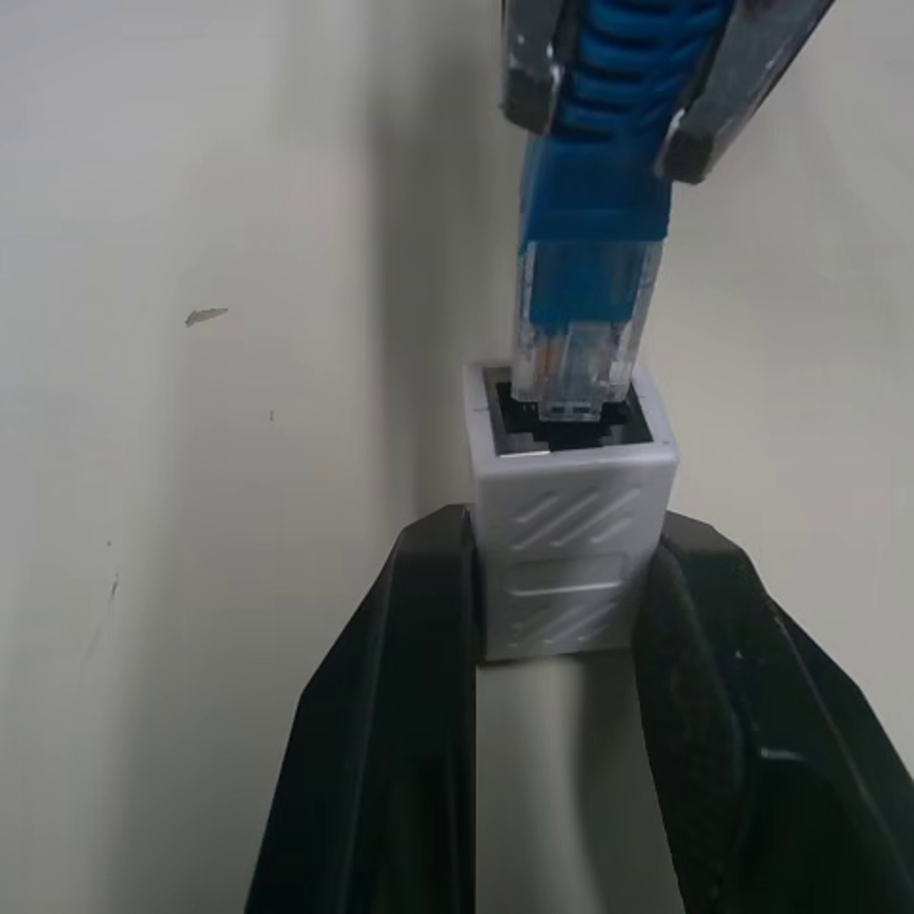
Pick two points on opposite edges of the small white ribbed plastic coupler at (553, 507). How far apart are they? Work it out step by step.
Actual span ≈ 2.0 cm
Edges: (473, 513), (667, 500)
Apparent span = √((667 − 473)² + (513 − 500)²) = 194 px
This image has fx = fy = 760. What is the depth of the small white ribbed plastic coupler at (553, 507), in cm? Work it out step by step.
Depth = focal length × actual span ÷ apparent span = 760 × 2.0 ÷ 194 = 7.8 cm
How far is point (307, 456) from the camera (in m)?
0.109
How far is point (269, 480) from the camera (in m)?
0.107
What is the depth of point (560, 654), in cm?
9.6
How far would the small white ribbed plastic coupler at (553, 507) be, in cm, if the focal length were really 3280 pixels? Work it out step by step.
Depth = focal length × actual span ÷ apparent span = 3280 × 2.0 ÷ 194 = 33.8 cm
